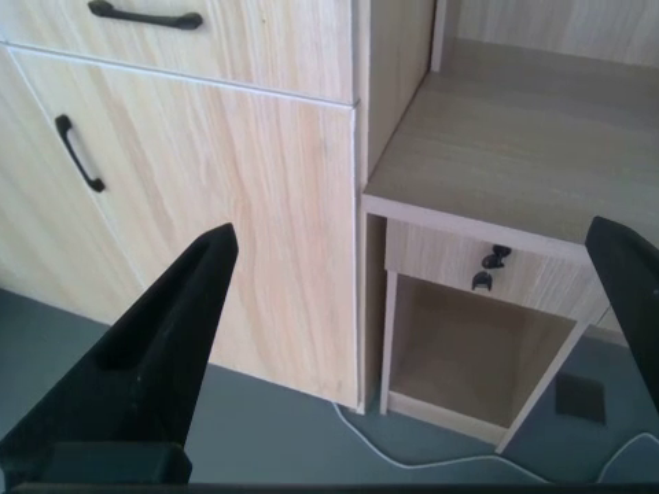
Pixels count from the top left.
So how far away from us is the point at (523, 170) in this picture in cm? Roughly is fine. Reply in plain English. The camera is separated from the point at (523, 170) by 55cm.
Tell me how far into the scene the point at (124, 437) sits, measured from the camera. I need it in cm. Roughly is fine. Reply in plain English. The camera's distance to the point at (124, 437) comes out to 8cm.
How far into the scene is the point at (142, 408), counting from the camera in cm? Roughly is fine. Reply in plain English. Relative to the camera, the point at (142, 408) sits at a depth of 8cm.
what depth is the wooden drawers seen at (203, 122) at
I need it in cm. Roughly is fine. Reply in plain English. The camera sees the wooden drawers seen at (203, 122) at a depth of 55cm.
